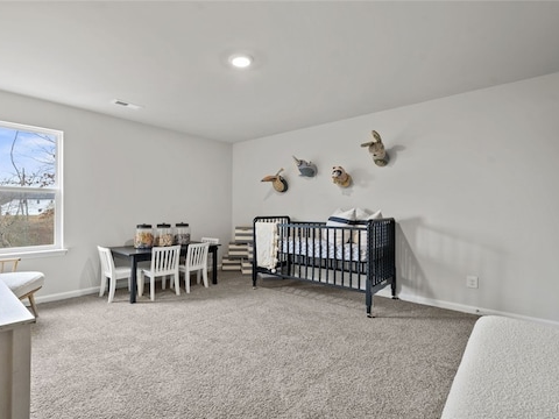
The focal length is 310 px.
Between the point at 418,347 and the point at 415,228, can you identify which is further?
the point at 415,228

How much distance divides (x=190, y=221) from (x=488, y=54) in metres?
3.88

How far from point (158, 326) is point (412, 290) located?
269cm

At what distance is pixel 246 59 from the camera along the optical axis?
240 centimetres

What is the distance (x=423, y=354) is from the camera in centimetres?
230

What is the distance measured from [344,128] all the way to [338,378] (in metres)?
3.02

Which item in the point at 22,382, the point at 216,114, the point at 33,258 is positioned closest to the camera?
the point at 22,382

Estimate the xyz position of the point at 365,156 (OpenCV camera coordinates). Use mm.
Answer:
(1011, -642, 3941)

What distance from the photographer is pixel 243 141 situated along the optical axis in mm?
5167

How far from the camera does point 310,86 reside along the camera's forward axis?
9.87 feet

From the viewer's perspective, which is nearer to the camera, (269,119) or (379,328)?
(379,328)

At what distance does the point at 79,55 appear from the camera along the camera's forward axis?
219 cm

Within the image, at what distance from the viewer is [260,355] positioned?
2162 mm

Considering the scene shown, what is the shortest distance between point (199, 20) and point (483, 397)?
2217 millimetres

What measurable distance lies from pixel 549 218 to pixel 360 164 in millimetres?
1772

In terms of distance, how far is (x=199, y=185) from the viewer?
483 centimetres

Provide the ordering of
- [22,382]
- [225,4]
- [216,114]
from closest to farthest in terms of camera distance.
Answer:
[22,382] < [225,4] < [216,114]

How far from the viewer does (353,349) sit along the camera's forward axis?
233 cm

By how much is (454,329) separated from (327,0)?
265 centimetres

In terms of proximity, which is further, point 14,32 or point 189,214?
point 189,214

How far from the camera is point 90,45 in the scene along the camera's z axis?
2077mm

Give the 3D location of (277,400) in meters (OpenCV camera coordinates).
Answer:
(-0.02, 1.02, 1.67)

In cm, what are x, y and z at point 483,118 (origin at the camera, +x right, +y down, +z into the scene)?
(193, -87, 324)
